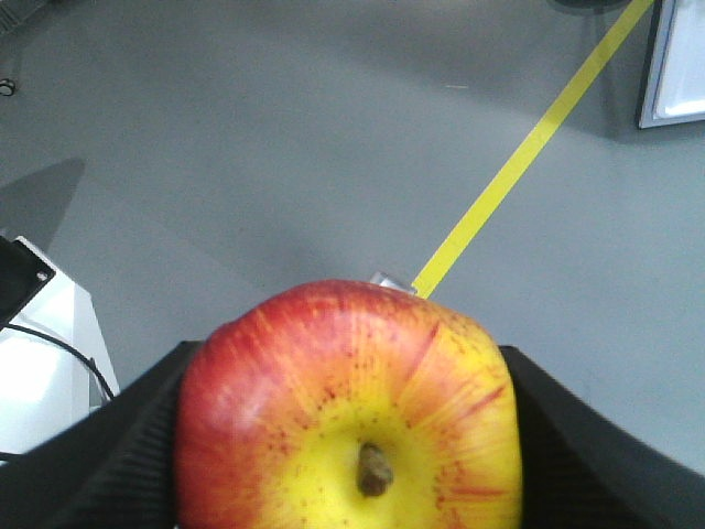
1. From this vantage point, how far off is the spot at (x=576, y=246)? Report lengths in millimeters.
1216 mm
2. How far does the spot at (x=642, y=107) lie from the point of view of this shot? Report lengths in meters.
1.238 m
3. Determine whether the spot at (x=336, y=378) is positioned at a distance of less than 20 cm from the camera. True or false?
true
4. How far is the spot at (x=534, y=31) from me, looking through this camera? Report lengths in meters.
1.677 m
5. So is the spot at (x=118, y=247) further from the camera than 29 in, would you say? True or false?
true
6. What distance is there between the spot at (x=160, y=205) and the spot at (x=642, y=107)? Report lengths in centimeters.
134.6 cm
